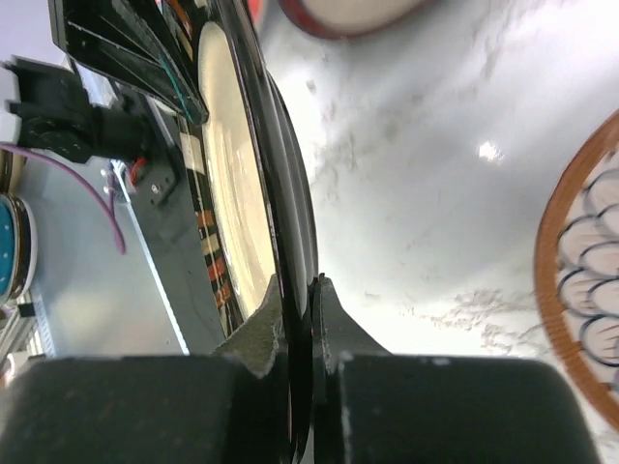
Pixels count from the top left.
**Depth check: which is nearer the camera, the spot at pixel 114,281 or the spot at pixel 457,100?
[A] the spot at pixel 114,281 [B] the spot at pixel 457,100**
[B]

**So which is further, the spot at pixel 191,67 or the spot at pixel 63,101?
[A] the spot at pixel 63,101 [B] the spot at pixel 191,67**
[A]

**Would you say the spot at pixel 96,232 lies more than 30 cm from where the camera is?
[A] No [B] Yes**
[B]

**how much behind the spot at pixel 254,83 is the spot at pixel 120,295
[A] 42.2 cm [B] 25.7 cm**
[A]

